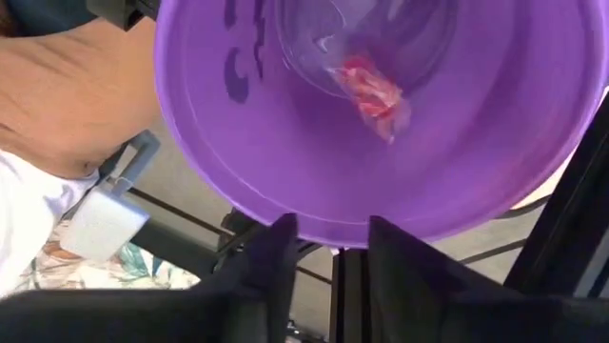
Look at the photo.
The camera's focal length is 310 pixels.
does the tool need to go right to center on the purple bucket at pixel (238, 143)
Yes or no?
No.
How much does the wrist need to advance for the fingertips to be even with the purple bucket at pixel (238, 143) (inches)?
Approx. 2.4 inches.
